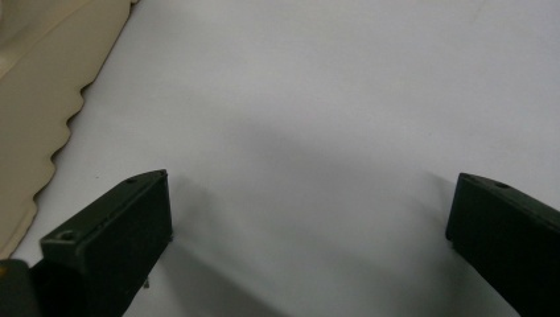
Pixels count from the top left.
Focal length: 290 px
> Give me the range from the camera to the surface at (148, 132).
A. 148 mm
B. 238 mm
A
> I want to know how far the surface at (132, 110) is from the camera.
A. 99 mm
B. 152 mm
B
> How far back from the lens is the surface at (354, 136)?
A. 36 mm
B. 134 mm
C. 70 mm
B
